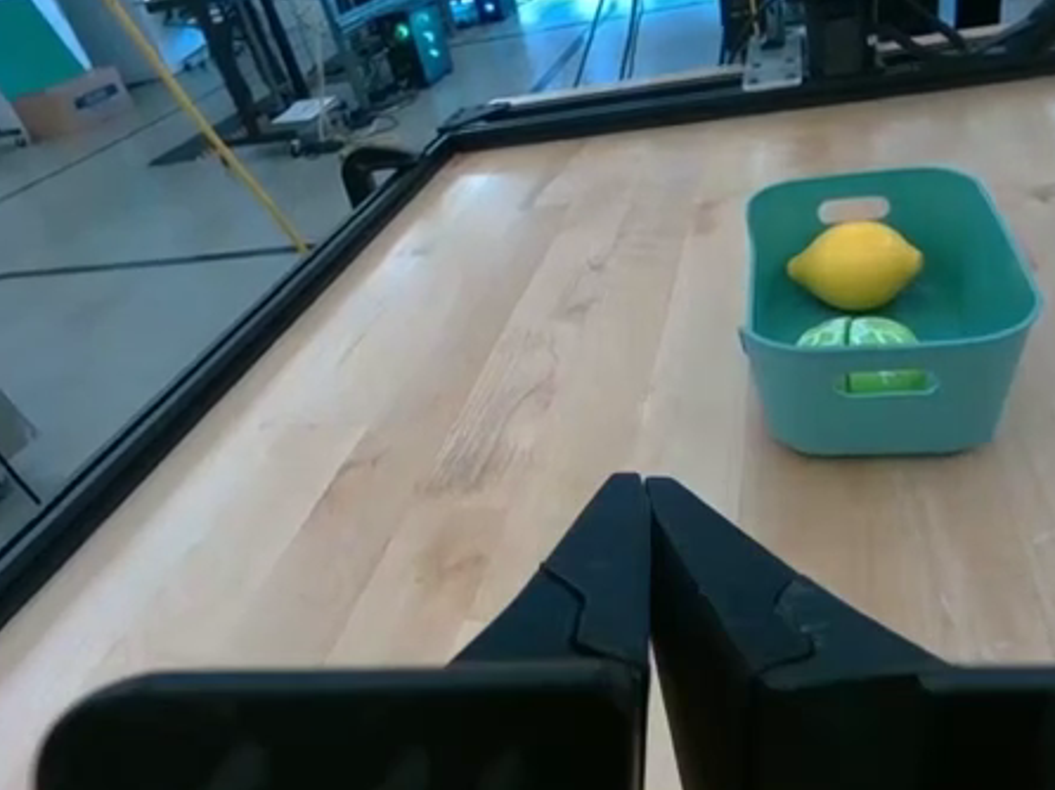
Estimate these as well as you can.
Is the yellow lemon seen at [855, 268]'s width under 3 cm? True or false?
False
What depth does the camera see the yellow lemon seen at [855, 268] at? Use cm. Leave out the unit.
35.3
